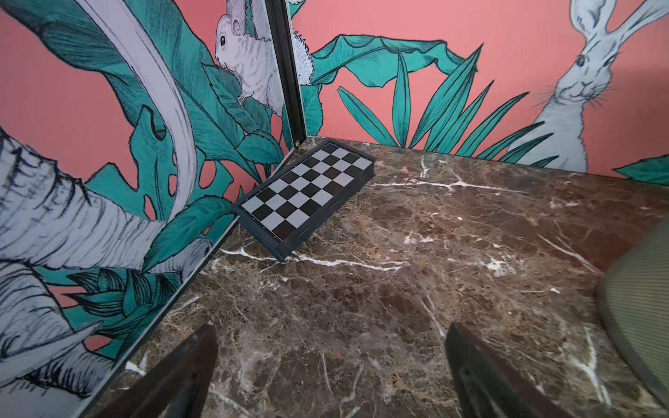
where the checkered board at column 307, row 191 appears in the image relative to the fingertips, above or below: above
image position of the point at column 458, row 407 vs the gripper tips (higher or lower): lower
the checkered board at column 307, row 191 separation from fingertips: 31.3 centimetres
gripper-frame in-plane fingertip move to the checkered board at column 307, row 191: left 3.5 centimetres, down 7.6 centimetres
